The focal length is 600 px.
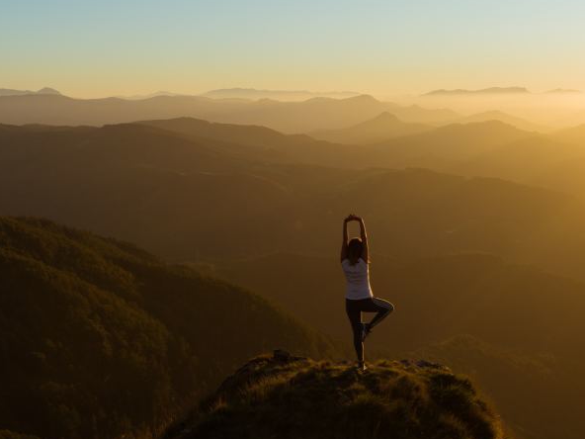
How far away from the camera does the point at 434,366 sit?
16.7m

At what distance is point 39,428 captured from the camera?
2605 inches

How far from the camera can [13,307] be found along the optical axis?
80328 mm

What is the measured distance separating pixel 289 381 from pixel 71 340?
71.7 m

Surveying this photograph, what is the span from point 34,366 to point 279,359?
6477cm

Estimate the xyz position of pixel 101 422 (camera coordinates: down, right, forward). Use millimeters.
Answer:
(22954, -21281, 71507)

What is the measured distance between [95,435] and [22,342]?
50.7ft

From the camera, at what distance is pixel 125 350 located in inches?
3219

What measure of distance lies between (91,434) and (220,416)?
62728 millimetres

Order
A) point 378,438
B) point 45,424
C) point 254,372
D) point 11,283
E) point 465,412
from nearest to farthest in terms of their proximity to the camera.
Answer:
point 378,438 < point 465,412 < point 254,372 < point 45,424 < point 11,283

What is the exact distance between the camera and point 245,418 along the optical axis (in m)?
12.9

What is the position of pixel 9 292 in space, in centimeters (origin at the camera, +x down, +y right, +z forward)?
(930, -3607, 8239)

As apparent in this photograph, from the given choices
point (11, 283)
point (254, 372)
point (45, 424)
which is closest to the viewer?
point (254, 372)

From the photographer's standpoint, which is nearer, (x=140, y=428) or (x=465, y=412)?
(x=465, y=412)

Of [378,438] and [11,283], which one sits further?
[11,283]

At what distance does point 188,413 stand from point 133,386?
67.0 m

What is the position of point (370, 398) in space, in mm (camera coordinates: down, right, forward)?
(3721, 1648, 12472)

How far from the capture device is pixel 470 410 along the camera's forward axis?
13402 mm

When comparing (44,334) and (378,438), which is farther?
(44,334)

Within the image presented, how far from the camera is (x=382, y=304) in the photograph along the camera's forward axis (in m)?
14.3

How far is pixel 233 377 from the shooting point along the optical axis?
1732 centimetres

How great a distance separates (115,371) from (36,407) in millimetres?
11243

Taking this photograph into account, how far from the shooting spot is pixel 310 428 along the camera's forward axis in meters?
11.8
